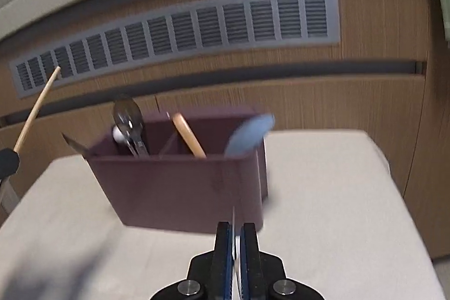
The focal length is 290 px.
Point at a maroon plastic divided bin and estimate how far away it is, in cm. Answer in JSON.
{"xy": [169, 189], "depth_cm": 26.7}
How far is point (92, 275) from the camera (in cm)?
26.5
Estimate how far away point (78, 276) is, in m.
0.264
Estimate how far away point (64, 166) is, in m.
0.477
